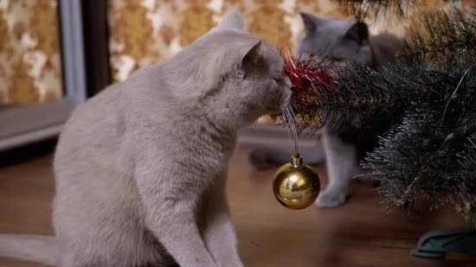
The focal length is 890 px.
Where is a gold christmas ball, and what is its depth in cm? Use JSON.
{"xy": [296, 184], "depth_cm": 115.0}
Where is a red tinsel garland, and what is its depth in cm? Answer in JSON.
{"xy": [308, 80], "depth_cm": 111.7}
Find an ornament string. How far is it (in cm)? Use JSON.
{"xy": [291, 123], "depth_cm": 112.2}
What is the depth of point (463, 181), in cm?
95.5
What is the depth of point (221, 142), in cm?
118.0
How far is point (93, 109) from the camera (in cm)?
122.7
